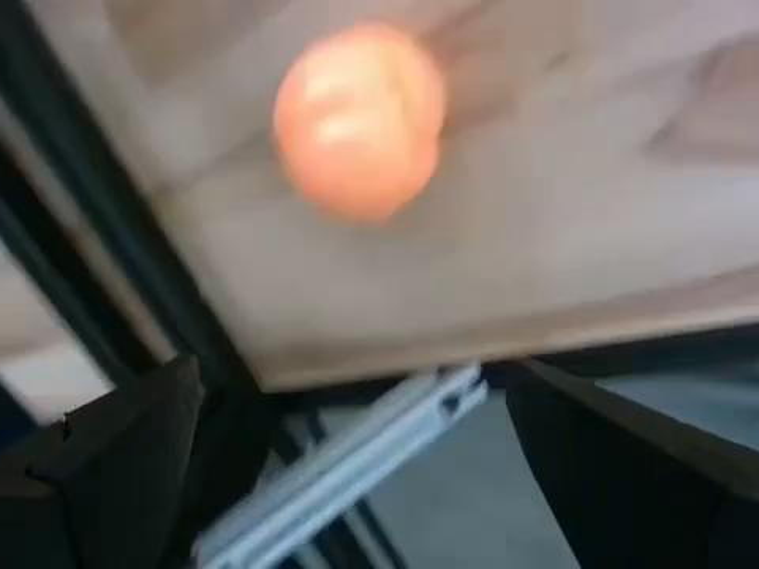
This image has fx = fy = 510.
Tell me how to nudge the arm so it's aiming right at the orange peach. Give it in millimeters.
right: 5 millimeters, up: 52 millimeters
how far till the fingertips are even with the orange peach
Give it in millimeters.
56 millimeters
